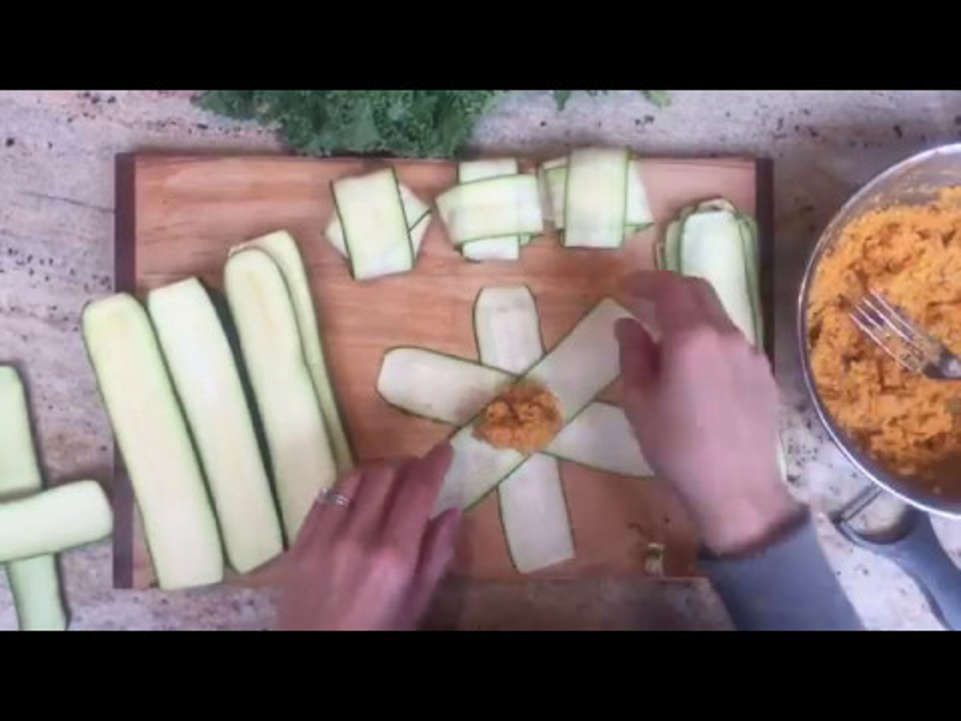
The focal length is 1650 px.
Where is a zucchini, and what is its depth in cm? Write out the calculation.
Position in the image: (153, 443)
Opposite edges: (107, 299), (197, 585)
Apparent size = √((197 - 107)² + (585 - 299)²) = 300 px
True size ≈ 18.5 cm
Distance = focal length × true size / apparent size = 1650 × 18.5 / 300 = 101.8 cm
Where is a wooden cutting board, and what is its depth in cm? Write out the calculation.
Position in the image: (415, 317)
Opposite edges: (121, 227), (691, 527)
Apparent size = √((691 - 121)² + (527 - 227)²) = 644 px
True size ≈ 40.1 cm
Distance = focal length × true size / apparent size = 1650 × 40.1 / 644 = 102.7 cm
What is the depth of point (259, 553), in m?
1.022
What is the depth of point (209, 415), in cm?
101.9
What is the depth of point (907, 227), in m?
1.003
